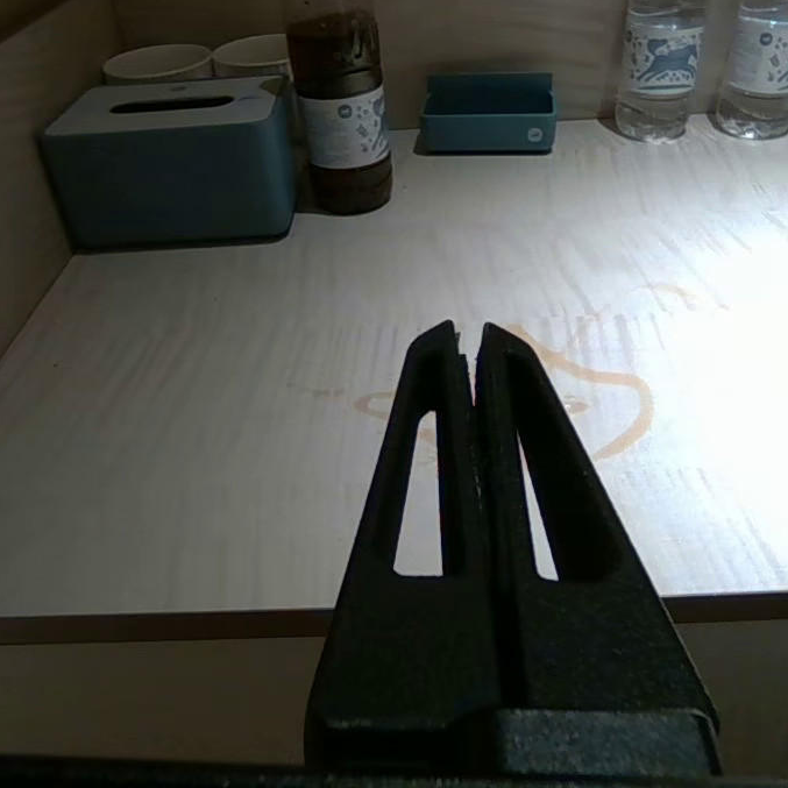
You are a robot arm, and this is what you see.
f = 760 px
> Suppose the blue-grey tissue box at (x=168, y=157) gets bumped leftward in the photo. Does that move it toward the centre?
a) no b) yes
a
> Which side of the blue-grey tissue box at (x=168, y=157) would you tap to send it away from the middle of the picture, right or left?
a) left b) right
b
